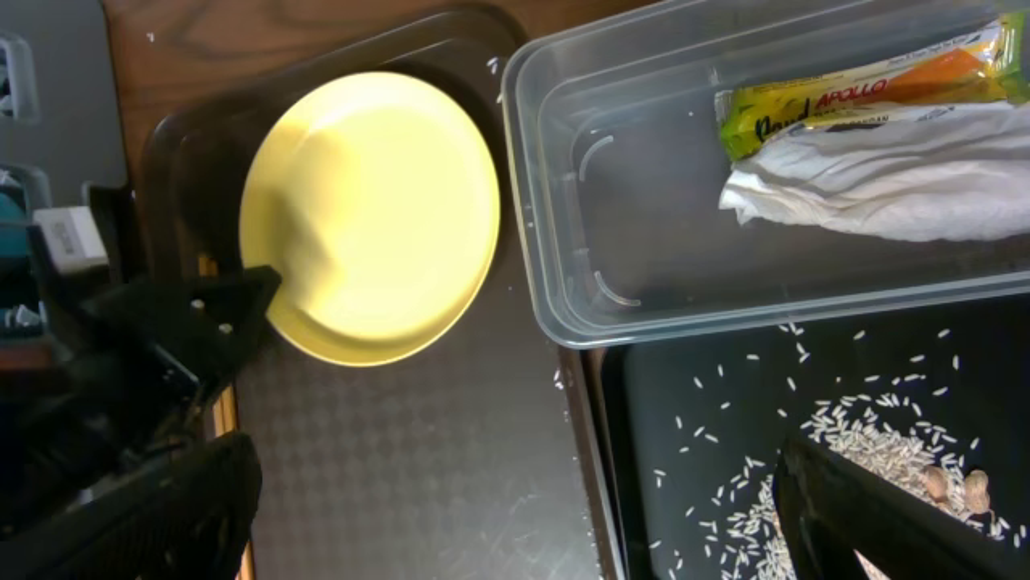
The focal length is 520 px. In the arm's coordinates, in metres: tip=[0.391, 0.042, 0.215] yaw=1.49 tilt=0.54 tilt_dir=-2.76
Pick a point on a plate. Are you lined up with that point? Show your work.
Plate: pixel (370, 211)
Spot straight below the gripper: (608, 366)
Error right in the image ≈ -0.157 m
Error up in the image ≈ 0.098 m
Image right, in the arm's axes = (cos(yaw), sin(yaw)) = (cos(1.49), sin(1.49)) = (0.081, 0.997)
Image up, in the arm's axes = (-sin(yaw), cos(yaw)) = (-0.997, 0.081)
Move = error right × image right + error up × image up = -0.157 × (0.081, 0.997) + 0.098 × (-0.997, 0.081) = (-0.110, -0.149) m
Target = tip + move = (0.391, 0.042) + (-0.110, -0.149) = (0.281, -0.107) m
Length of the move = √((-0.110)² + (-0.149)²) = 0.185 m
Lined up (within 0.02 m)? 0.185 ≥ 0.02, so no
